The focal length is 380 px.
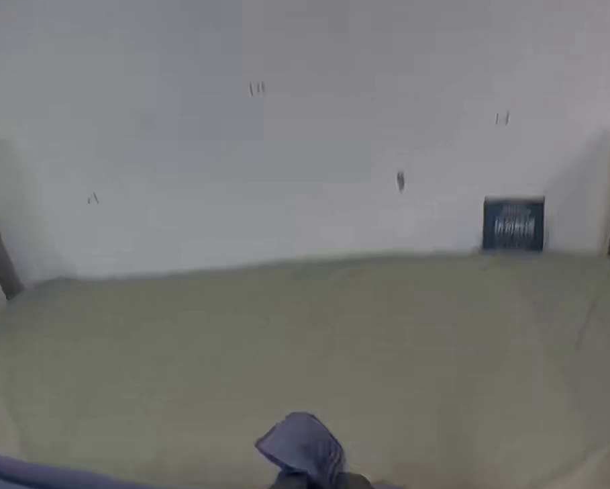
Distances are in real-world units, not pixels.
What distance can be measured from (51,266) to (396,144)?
1.343 meters

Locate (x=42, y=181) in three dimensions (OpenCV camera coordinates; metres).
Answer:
(-0.947, -0.266, 1.184)

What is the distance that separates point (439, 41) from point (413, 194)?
39.8 cm

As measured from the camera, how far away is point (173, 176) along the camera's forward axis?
108.3 centimetres

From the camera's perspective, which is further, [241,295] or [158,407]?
[241,295]

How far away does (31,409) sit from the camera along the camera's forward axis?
60.6 centimetres

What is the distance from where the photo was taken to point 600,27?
2.237 ft

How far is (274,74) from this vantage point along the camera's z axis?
36.37 inches

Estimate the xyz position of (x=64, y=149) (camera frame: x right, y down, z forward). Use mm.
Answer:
(-805, -349, 1116)

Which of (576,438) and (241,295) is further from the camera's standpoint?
(241,295)

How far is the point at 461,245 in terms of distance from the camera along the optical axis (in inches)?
39.25

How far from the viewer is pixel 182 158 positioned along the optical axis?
41.62 inches

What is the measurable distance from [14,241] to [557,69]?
1955 millimetres

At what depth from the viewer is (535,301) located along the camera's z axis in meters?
0.677

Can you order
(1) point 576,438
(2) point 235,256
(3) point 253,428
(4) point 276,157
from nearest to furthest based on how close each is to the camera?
(1) point 576,438, (3) point 253,428, (4) point 276,157, (2) point 235,256

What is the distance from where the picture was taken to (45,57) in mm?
994

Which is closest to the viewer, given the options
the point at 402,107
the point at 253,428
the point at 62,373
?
the point at 253,428

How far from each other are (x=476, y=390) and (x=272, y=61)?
86.3cm

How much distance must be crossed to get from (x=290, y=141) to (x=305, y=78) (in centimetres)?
16.8

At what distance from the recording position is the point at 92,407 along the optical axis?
1.954ft

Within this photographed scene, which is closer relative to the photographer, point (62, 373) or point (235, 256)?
point (62, 373)

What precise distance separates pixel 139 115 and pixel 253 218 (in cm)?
46.4

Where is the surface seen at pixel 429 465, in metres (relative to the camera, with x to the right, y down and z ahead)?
(0.154, 0.270, 0.399)
